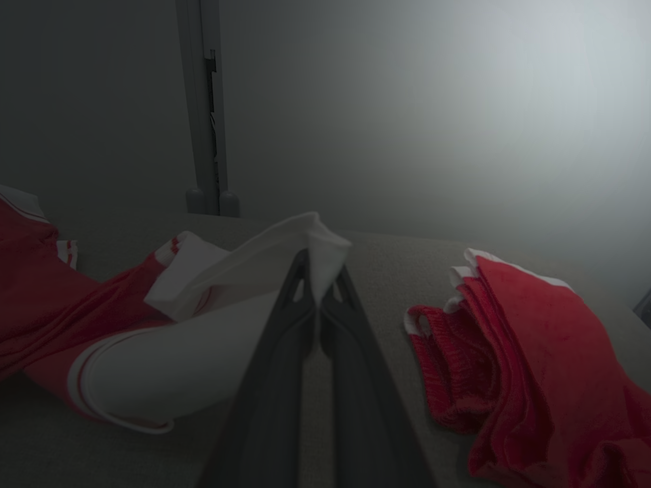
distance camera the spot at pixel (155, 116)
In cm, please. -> 58.9 cm.
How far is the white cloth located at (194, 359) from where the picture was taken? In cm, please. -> 10.9 cm.
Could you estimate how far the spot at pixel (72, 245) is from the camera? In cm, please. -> 29.1 cm.
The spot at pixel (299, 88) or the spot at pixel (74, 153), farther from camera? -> The spot at pixel (74, 153).
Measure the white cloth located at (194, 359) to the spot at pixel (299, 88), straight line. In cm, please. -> 53.6 cm.
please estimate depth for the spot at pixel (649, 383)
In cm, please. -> 25.3 cm.
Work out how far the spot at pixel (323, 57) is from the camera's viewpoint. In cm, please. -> 52.4 cm.
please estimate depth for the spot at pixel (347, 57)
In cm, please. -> 52.1 cm.
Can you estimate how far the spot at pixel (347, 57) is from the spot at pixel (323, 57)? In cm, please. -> 3.9 cm.
